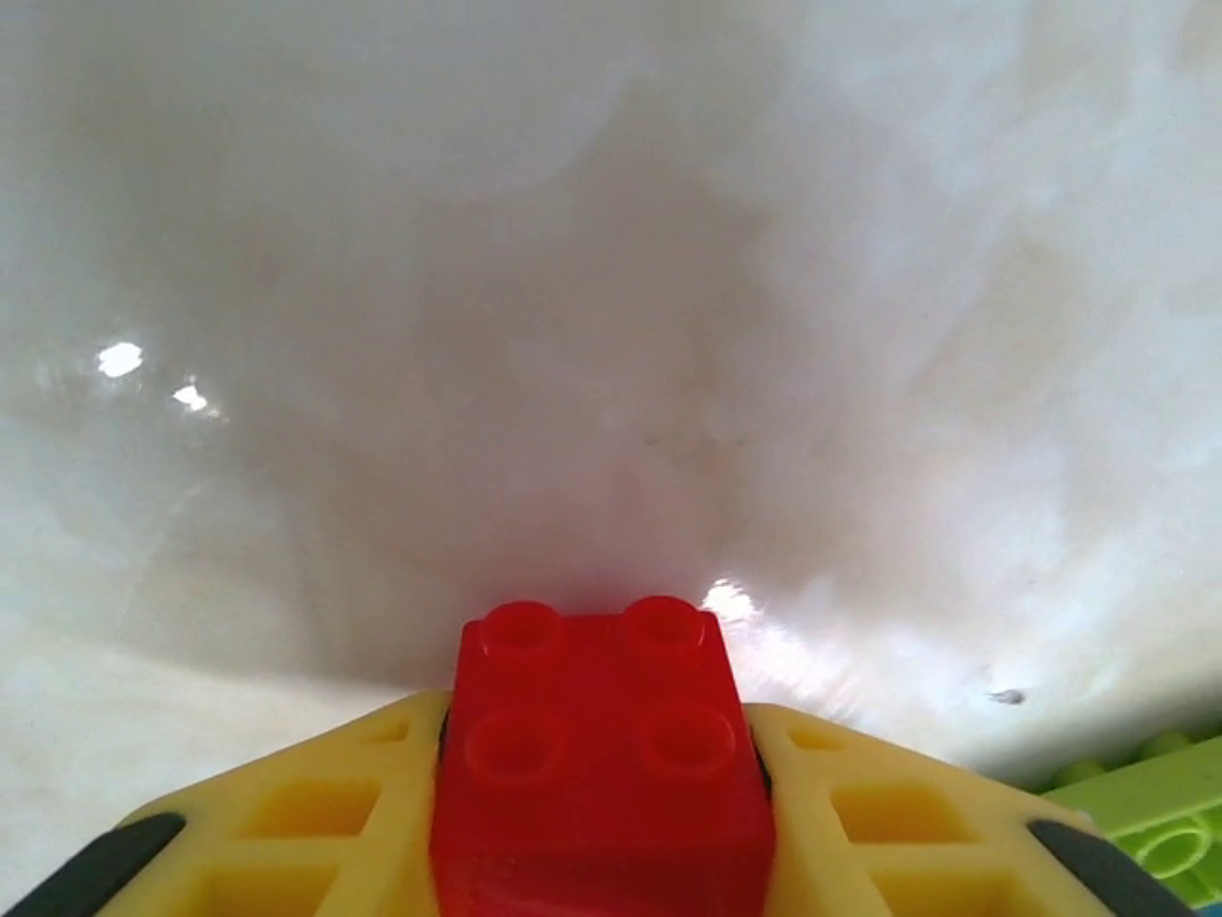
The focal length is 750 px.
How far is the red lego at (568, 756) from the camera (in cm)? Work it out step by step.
Actual span ≈ 3.2 cm
Edge pixels: (442, 756), (755, 756)
Span in the image = 755 - 442 = 313 px
Distance = focal length · actual span / span in the image = 750 · 3.2 / 313 = 7.7 cm
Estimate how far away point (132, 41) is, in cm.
6.4
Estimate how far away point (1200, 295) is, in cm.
9.1
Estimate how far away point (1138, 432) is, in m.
0.10
